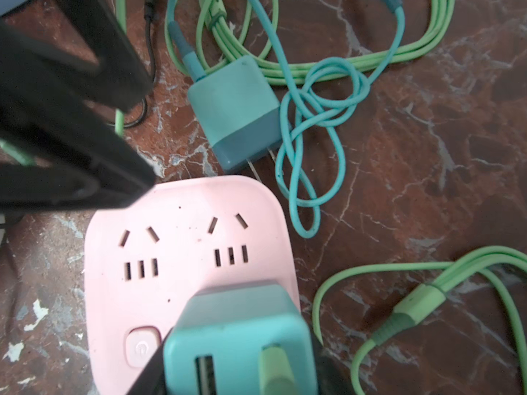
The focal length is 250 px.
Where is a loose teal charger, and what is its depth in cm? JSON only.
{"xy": [237, 110], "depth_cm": 12.5}
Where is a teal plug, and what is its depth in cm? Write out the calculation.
Pixel: (237, 355)
Edges: (163, 347), (312, 347)
Apparent span = 312 - 163 = 149 px
Physical span ≈ 4.0 cm
Distance = focal length * physical span / apparent span = 250 * 4.0 / 149 = 6.7 cm
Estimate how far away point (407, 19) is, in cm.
15.8
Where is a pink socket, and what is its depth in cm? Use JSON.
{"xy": [185, 220], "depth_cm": 11.6}
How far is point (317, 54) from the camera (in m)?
0.16
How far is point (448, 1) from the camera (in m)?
0.15
